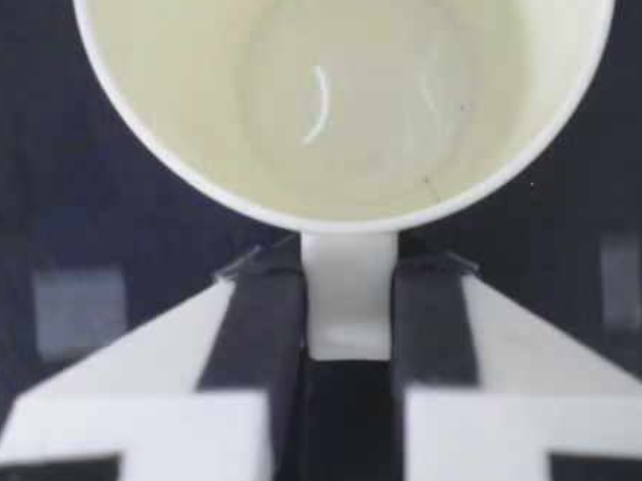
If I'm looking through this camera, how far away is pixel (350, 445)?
~0.230 m
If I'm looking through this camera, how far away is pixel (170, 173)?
~0.236 m
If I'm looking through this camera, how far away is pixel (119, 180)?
~0.236 m
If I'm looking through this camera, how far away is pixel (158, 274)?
~0.235 m
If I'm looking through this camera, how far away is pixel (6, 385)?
~0.236 m
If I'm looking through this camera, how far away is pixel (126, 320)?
~0.235 m
